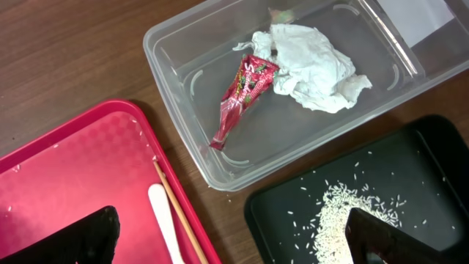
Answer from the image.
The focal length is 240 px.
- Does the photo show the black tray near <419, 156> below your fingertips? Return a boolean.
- False.
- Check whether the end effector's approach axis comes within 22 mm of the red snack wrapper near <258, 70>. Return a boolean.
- false
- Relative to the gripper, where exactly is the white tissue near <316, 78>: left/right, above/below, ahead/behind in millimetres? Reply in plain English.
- Estimate: 97 mm right, 13 mm up and 204 mm forward.
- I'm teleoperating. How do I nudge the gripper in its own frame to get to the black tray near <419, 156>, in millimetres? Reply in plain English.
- The TCP reaches the black tray near <419, 156> after a tool-frame translation of 246 mm right, 88 mm down and 199 mm forward.
